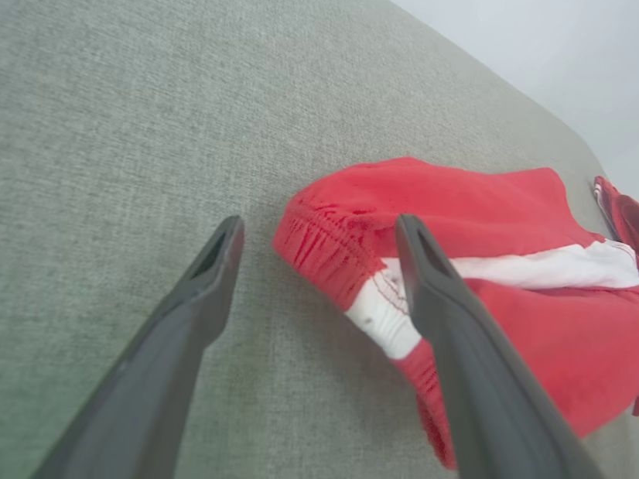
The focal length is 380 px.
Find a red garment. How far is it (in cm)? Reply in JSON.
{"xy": [553, 278], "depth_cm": 17.2}
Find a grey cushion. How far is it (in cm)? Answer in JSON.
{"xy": [100, 79], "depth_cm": 13.8}
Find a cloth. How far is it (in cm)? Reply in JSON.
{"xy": [636, 226], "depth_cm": 40.2}
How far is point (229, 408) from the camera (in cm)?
12.4
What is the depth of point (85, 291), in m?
0.11
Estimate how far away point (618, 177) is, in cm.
96.5
